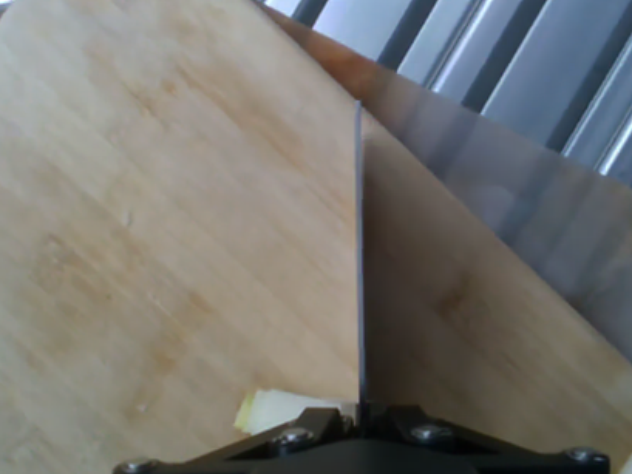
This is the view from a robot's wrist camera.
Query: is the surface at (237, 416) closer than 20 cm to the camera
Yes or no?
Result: No
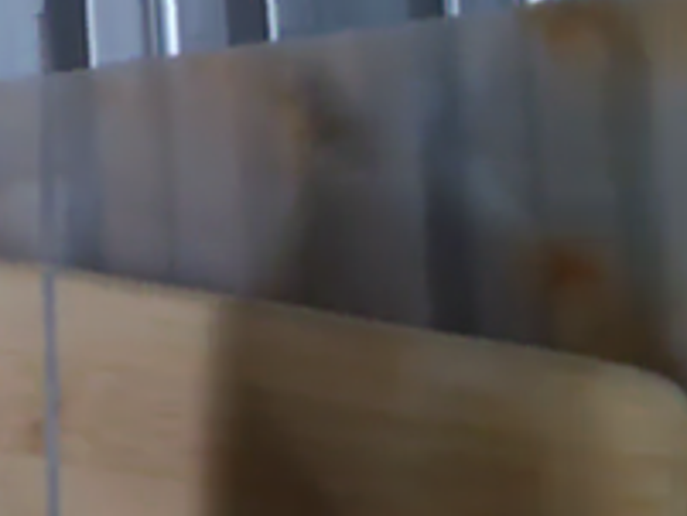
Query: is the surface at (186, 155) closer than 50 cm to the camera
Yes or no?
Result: Yes
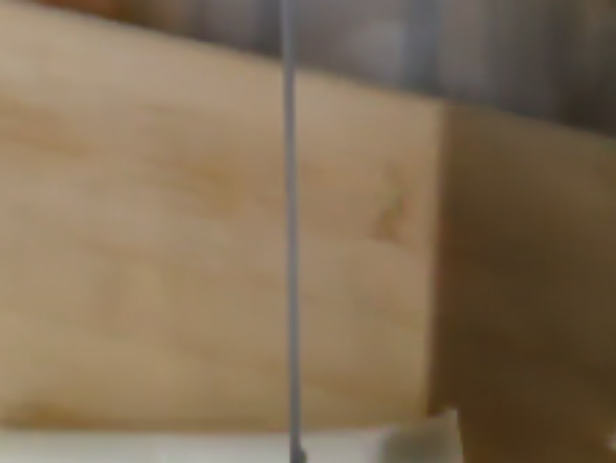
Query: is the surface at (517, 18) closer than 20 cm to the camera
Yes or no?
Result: No
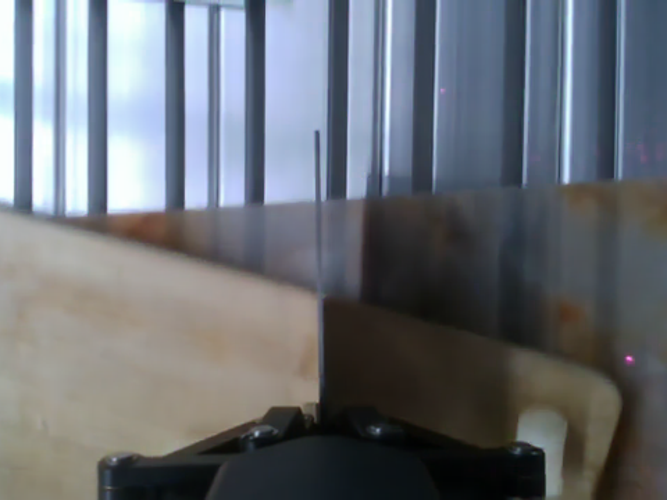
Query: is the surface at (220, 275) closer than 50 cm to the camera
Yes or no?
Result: Yes
